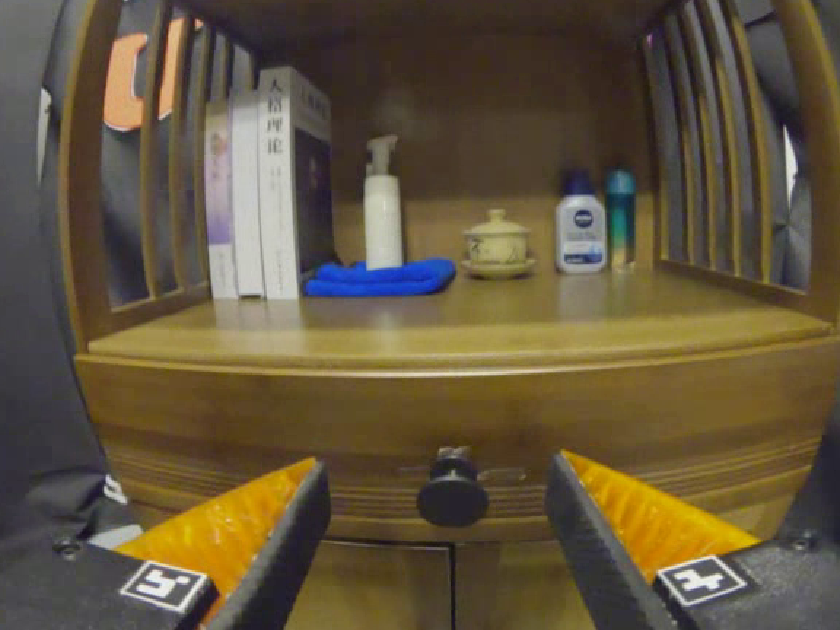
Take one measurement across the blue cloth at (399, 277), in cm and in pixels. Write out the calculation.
Real size ≈ 16.6 cm
Edges: (304, 283), (454, 274)
Apparent size = √((454 - 304)² + (283 - 274)²) = 150 px
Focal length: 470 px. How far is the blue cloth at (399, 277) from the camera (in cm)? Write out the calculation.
Depth = focal length · real size / apparent size = 470 · 16.6 / 150 = 52.0 cm
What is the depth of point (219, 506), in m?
0.11
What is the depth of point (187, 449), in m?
0.26
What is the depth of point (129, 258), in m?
1.03
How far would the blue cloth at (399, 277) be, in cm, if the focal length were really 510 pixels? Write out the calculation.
Depth = focal length · real size / apparent size = 510 · 16.6 / 150 = 56.4 cm
